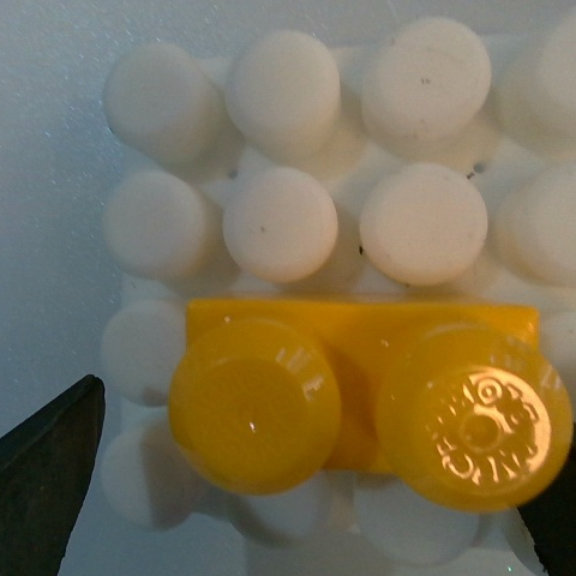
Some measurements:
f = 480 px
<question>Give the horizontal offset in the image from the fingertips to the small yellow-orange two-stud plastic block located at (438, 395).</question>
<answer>right: 1.6 centimetres</answer>
